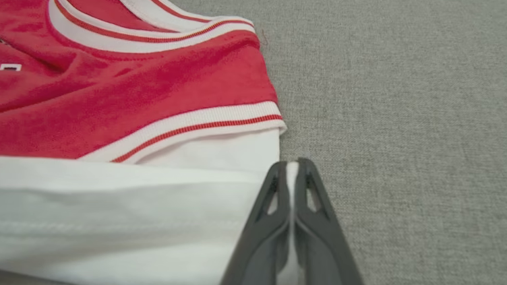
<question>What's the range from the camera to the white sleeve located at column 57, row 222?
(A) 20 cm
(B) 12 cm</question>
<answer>B</answer>
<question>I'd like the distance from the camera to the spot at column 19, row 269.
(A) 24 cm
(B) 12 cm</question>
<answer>B</answer>
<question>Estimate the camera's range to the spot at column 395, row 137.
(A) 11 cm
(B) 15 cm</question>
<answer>B</answer>
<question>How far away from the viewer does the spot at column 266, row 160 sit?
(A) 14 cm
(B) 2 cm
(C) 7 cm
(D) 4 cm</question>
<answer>A</answer>
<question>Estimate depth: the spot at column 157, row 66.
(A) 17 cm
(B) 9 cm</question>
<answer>A</answer>
